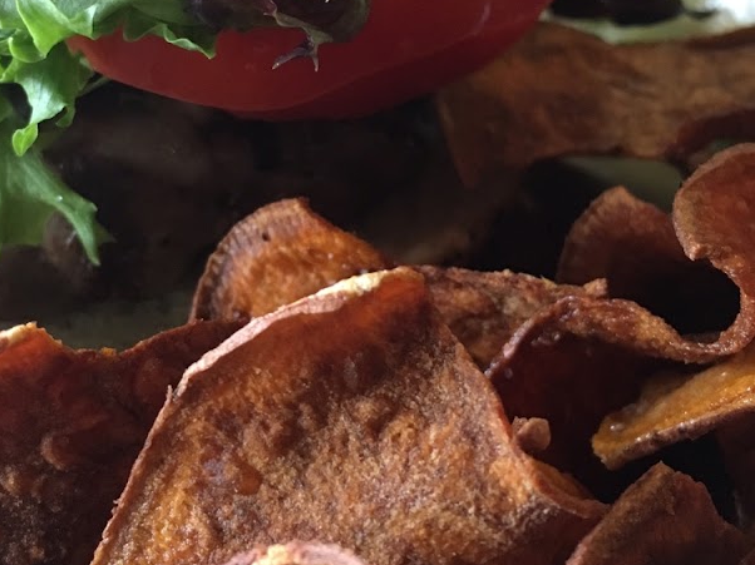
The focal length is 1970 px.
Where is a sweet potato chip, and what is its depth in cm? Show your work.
Location: (341, 472)
Edges: (134, 472), (586, 495)
Span in pixels = √((586 - 134)² + (495 - 472)²) = 453 px
True span ≈ 4.7 cm
Distance from the camera = focal length × true span / span in pixels = 1970 × 4.7 / 453 = 20.4 cm
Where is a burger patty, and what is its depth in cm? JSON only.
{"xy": [178, 198], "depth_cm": 26.7}
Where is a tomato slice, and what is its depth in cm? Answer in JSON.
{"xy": [399, 29], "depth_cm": 25.4}
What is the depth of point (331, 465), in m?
0.206
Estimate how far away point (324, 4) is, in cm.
24.3
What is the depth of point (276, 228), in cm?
22.8
